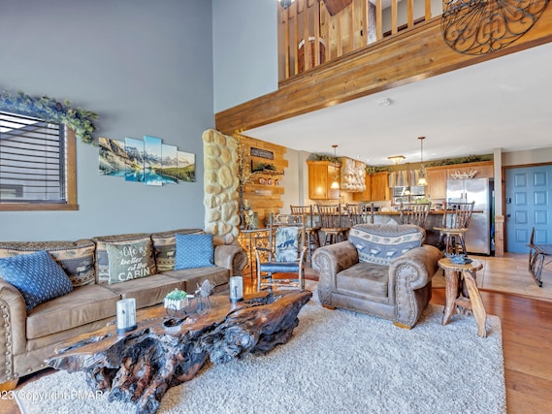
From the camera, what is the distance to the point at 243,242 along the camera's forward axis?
4.82m

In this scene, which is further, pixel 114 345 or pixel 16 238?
pixel 16 238

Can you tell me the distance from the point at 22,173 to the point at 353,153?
233 inches

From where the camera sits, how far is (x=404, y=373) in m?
1.78

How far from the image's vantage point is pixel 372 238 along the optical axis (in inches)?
127

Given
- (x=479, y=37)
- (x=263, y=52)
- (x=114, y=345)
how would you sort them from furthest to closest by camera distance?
(x=263, y=52) → (x=479, y=37) → (x=114, y=345)

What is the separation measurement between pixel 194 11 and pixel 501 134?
5.57 meters

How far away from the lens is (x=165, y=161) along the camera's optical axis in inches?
147

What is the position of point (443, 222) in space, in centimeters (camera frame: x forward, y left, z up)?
(410, -257, -24)

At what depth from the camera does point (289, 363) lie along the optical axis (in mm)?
1953

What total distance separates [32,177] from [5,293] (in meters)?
1.34

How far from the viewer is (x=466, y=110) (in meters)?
3.71

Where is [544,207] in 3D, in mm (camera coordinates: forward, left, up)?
(5878, -6006, -24)

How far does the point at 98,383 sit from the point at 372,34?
4.52m

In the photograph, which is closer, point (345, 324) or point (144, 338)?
point (144, 338)

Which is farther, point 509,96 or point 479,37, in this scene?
point 509,96

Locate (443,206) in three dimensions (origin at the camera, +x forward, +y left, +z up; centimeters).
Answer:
(434, -272, 1)

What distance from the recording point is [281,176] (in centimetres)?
586

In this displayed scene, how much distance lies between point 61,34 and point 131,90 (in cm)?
75

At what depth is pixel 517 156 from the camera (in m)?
6.13

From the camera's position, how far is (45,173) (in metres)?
2.83

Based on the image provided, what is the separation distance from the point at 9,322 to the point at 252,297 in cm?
159

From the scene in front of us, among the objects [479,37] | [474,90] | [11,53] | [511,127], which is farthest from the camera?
[511,127]
